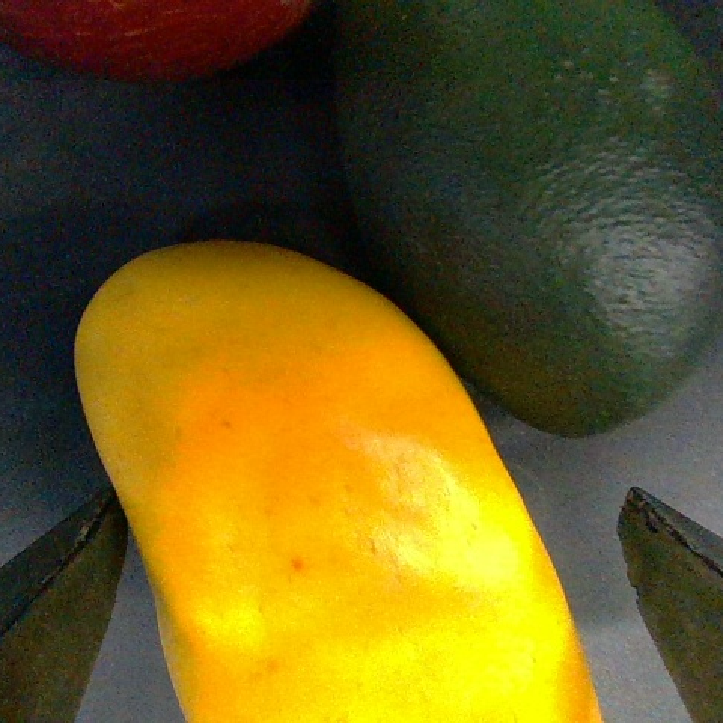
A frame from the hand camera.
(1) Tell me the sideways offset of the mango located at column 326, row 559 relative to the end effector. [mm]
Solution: Left: 6 mm
